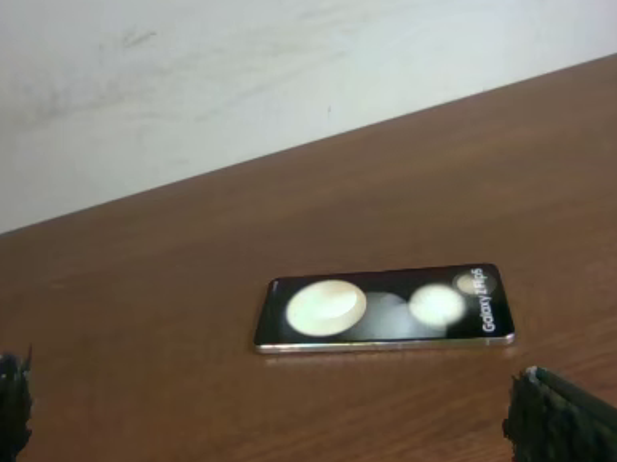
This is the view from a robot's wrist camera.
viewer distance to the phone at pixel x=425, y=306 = 34.0 centimeters
